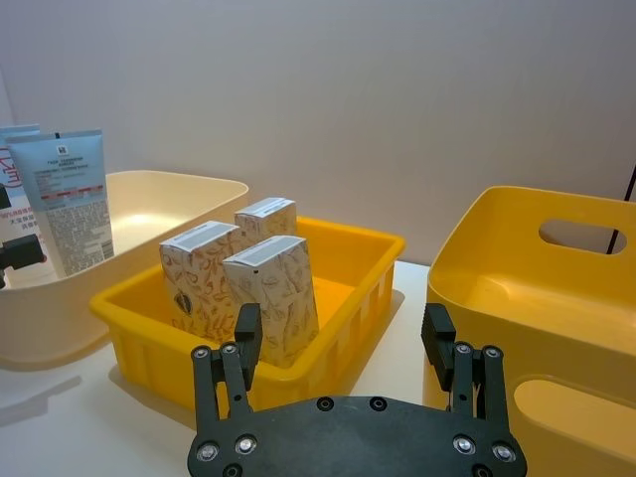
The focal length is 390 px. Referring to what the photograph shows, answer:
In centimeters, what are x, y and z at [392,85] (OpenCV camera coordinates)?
(8.5, -17.9, 45.6)

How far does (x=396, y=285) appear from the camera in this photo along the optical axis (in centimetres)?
46.3

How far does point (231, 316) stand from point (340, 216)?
0.817ft

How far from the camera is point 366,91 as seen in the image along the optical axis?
1.540 ft

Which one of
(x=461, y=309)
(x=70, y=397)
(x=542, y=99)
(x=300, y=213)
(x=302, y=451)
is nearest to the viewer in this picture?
(x=302, y=451)

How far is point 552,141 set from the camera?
1.356ft

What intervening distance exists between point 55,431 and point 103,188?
0.217m

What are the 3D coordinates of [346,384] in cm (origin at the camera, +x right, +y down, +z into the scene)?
(2.2, 11.9, 31.9)

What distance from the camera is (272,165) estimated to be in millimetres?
557

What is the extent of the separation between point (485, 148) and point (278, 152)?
0.267 meters

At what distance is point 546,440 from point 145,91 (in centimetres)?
64.7

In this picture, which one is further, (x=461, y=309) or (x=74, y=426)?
(x=74, y=426)

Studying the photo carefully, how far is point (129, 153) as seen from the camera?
0.662 metres

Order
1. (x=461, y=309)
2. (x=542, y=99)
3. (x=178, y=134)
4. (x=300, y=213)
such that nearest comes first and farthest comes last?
(x=461, y=309) < (x=542, y=99) < (x=300, y=213) < (x=178, y=134)

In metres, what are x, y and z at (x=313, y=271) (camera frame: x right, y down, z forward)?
(-0.007, 0.040, 0.467)

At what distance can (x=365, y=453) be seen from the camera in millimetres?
104

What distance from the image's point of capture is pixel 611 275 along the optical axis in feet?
1.336

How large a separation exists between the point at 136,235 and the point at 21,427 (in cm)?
34.8

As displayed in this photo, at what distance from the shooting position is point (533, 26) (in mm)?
385

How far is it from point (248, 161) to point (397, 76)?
0.787 feet

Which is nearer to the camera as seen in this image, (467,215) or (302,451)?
(302,451)

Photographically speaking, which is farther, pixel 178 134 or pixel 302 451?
pixel 178 134

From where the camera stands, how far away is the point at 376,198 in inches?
20.22
